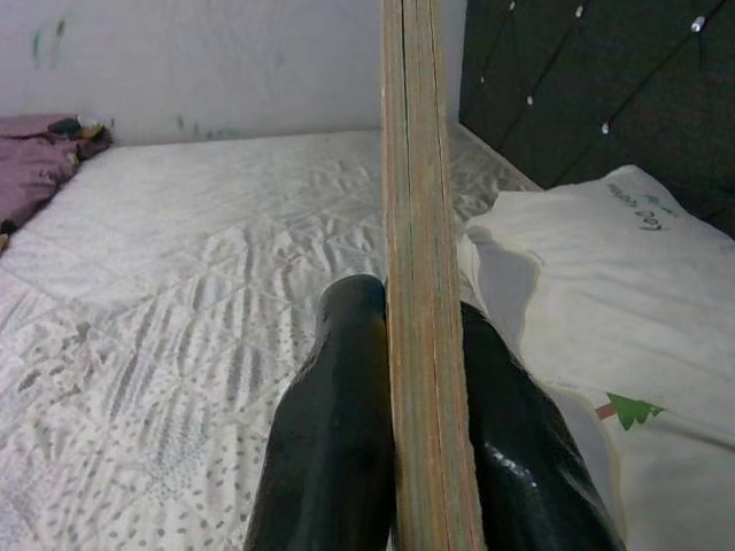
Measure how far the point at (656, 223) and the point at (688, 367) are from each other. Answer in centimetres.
approximately 22.6 cm
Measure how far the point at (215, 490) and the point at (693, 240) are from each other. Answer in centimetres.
approximately 58.0 cm
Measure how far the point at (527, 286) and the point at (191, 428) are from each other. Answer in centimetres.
approximately 42.8 cm
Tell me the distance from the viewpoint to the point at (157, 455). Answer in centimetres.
approximately 50.4 cm
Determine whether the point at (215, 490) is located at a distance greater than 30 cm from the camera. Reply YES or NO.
YES
